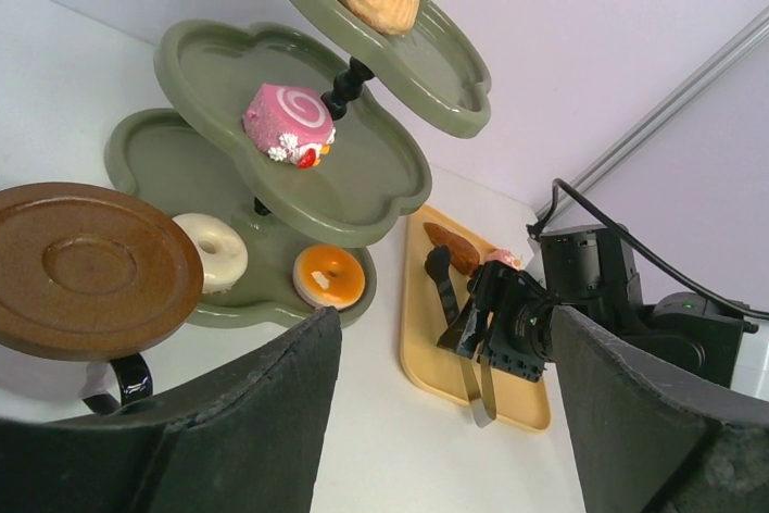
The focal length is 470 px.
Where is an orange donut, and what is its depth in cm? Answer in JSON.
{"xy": [328, 276], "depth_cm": 44.4}
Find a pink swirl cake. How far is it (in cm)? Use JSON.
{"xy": [290, 129], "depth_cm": 32.6}
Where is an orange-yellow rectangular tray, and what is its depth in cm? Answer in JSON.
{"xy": [430, 364], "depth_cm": 50.7}
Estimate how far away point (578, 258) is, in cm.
36.2
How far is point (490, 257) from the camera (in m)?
0.717
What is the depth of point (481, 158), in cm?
84.9
